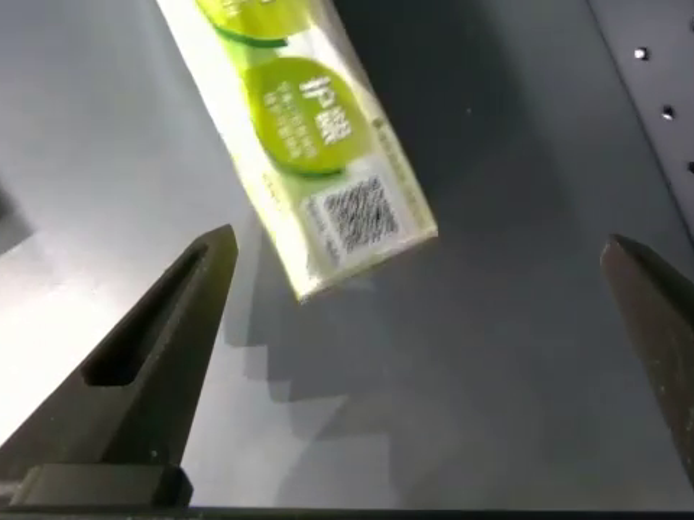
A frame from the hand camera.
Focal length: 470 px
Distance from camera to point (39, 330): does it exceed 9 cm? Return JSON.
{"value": true}
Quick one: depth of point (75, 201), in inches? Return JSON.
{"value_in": 6.3}
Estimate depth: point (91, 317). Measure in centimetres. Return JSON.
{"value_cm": 16.2}
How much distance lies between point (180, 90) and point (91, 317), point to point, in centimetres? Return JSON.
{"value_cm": 8.1}
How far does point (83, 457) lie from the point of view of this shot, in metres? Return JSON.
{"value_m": 0.067}
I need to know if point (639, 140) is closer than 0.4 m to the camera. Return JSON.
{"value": true}
